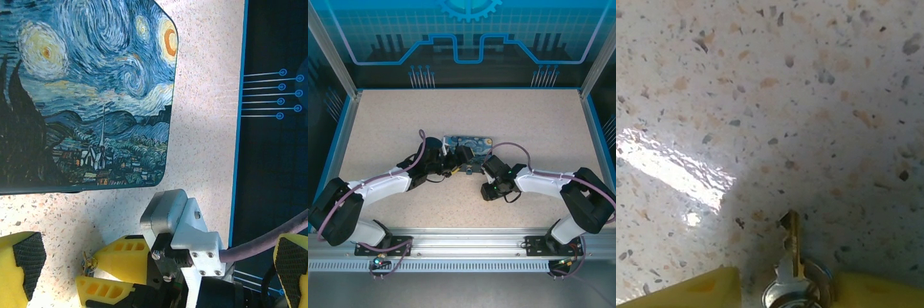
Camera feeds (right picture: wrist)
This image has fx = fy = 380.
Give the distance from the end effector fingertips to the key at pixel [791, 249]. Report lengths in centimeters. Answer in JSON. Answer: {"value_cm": 1.1}
